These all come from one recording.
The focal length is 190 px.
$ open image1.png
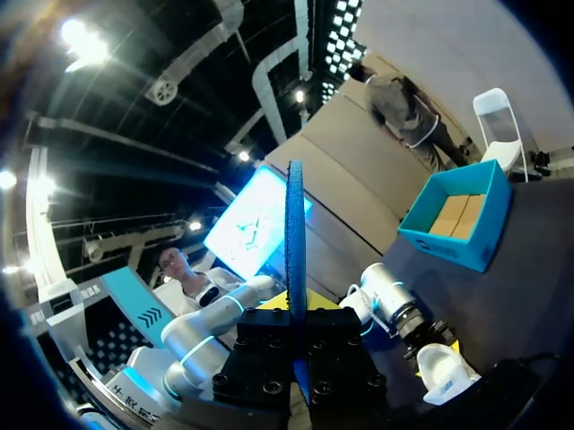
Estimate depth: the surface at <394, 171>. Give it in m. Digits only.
2.17
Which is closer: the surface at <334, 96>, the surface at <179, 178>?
surface at <334, 96>
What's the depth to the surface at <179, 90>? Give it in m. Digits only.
2.64
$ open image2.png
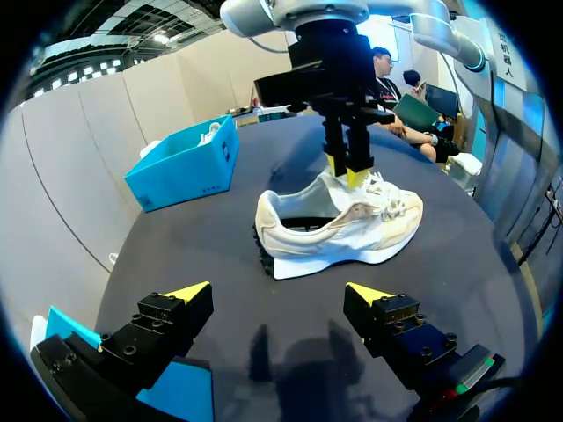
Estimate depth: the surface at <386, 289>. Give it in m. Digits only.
0.22
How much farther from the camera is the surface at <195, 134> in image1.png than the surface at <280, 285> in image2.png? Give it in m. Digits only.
3.62
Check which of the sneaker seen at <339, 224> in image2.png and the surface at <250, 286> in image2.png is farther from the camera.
surface at <250, 286> in image2.png
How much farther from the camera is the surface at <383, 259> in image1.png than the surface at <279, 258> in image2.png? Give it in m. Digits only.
0.63
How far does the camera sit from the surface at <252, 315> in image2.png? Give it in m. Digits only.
0.23
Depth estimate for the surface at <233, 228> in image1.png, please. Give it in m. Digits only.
1.81
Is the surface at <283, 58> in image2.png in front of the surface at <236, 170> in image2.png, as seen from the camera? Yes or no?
no
